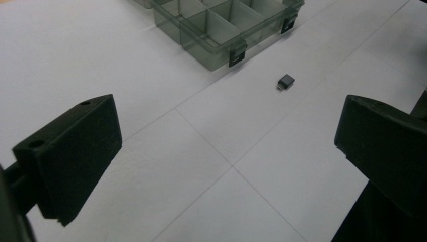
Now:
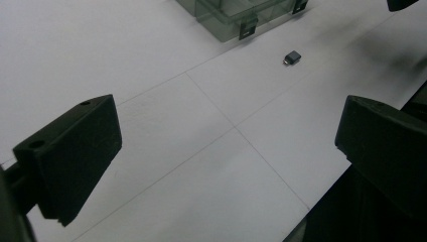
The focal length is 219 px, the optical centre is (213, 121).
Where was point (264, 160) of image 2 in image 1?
[266, 202]
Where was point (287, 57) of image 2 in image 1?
[280, 82]
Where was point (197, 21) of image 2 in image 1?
[184, 49]
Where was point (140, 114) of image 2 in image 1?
[128, 162]
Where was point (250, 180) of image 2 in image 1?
[253, 228]
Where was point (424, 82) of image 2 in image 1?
[420, 95]
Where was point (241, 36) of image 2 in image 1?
[230, 63]
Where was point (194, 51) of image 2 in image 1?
[183, 84]
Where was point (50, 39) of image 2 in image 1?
[27, 83]
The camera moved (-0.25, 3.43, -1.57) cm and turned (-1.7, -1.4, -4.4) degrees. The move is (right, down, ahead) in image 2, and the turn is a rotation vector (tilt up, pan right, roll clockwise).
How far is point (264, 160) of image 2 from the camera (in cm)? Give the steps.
Same point in image 1: (266, 202)
Lens distortion: small
Corrected for the turn = (266, 202) rotated by (1.7, 1.4, 4.4) degrees = (265, 199)
Parallax in y = 199 - 160 = 39 px
Pixels from centre = 199 - 121 = 78 px
Depth = (focal length * move down - pixels from centre * move ahead) / parallax = (219 * 3.43 - 78 * (-1.57)) / 39 = (751.17 - (-122.46)) / 39 = 873.63 / 39 = 22.4 cm
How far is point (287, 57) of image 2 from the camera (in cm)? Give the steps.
Same point in image 1: (280, 82)
Lens distortion: small
Corrected for the turn = (280, 82) rotated by (1.7, 1.4, 4.4) degrees = (289, 80)
Parallax in y = 80 - 57 = 23 px
Pixels from centre = 80 - 121 = -41 px
Depth = (focal length * move down - pixels from centre * move ahead) / parallax = (219 * 3.43 - (-41) * (-1.57)) / 23 = (751.17 - 64.37) / 23 = 686.8 / 23 = 29.9 cm
